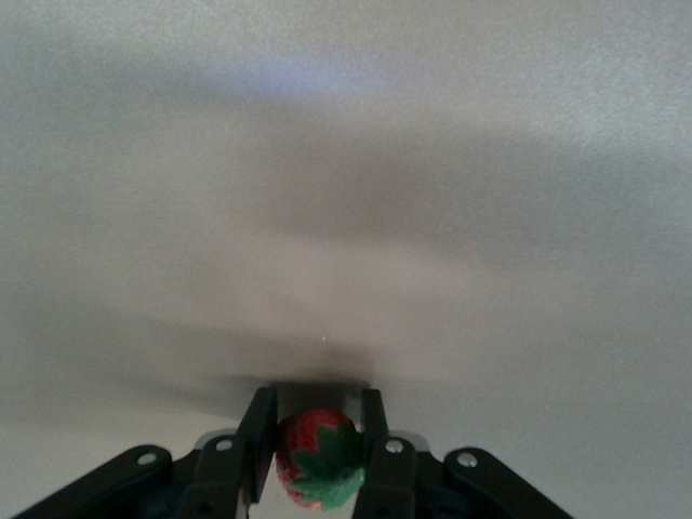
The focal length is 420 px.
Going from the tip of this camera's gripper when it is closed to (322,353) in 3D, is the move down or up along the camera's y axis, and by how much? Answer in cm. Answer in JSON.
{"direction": "up", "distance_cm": 2.7}

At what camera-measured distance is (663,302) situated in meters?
0.138

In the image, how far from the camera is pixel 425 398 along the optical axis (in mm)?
154

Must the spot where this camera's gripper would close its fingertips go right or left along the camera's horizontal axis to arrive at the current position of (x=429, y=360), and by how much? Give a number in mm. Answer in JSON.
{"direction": "right", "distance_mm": 39}

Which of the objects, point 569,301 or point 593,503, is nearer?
point 569,301

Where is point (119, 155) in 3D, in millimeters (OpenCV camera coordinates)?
(-68, -31, 122)

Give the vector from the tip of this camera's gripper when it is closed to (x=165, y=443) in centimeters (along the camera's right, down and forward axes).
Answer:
(-6.2, 1.3, 0.1)

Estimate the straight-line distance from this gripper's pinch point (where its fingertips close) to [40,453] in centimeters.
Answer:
11.5

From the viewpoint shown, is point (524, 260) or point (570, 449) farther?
point (570, 449)

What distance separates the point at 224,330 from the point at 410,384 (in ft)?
0.227

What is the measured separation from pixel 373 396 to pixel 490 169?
0.086 m

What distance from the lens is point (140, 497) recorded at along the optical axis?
0.329ft

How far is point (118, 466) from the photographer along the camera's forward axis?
10.6 centimetres

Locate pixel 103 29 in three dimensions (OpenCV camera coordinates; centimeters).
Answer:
(-6.5, -6.1, 11.0)

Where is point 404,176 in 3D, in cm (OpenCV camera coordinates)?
(1.7, -2.5, 12.4)

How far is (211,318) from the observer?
14.3cm

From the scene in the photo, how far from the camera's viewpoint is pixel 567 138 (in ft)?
0.390

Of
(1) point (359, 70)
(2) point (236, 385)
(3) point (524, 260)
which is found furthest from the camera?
(2) point (236, 385)

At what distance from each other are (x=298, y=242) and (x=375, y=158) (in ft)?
0.116

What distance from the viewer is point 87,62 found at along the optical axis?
0.371ft

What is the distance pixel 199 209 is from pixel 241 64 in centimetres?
4.4

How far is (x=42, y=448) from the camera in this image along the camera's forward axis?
16.6 cm

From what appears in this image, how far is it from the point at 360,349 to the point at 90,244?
9.5 centimetres

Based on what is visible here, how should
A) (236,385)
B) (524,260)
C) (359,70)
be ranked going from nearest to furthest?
(359,70) → (524,260) → (236,385)

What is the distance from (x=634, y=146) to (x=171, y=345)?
161mm

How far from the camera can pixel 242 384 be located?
15.4cm

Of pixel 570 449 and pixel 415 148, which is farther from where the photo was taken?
pixel 570 449
